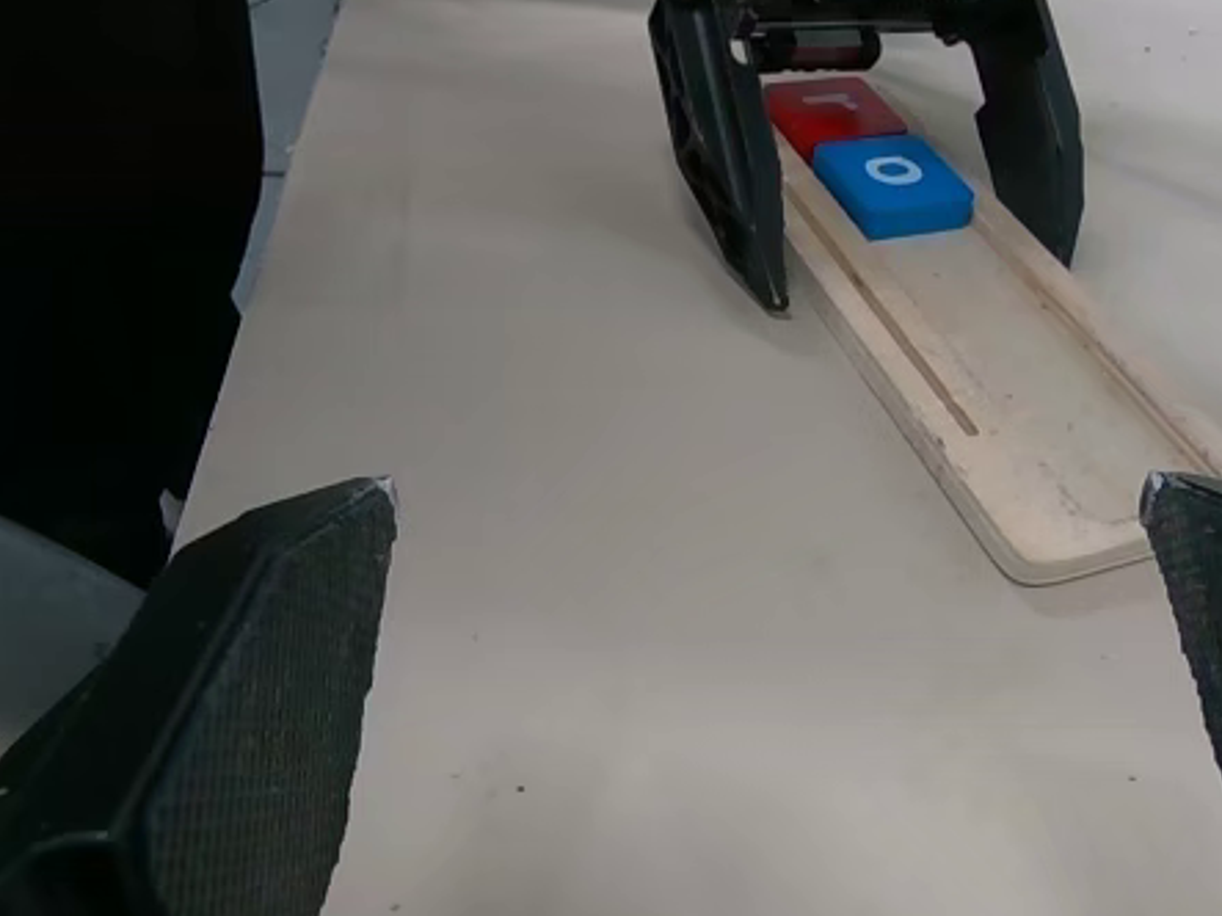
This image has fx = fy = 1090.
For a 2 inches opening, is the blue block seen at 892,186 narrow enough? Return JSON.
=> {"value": true}
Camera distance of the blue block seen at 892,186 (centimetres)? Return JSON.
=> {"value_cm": 26.0}
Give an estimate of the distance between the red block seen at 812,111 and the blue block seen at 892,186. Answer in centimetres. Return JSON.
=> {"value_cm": 3.7}
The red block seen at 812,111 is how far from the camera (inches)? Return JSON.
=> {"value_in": 11.2}
